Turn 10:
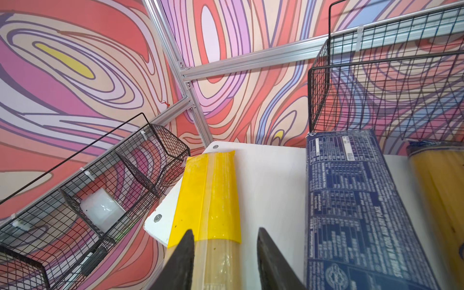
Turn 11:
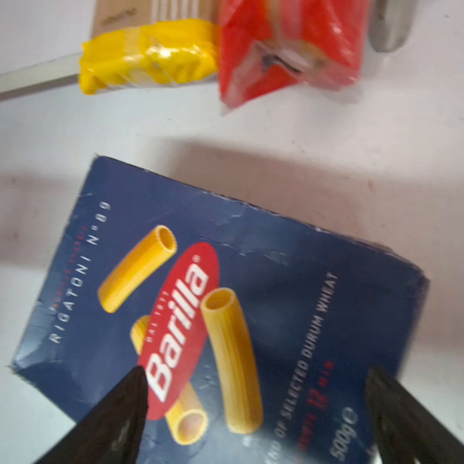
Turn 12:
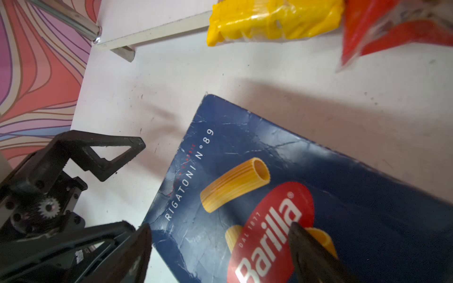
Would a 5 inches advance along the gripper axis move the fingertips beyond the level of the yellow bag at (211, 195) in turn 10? Yes.
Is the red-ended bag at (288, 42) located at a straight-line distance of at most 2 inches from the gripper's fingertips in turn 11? No.
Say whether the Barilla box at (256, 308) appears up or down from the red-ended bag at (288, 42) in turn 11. Down.
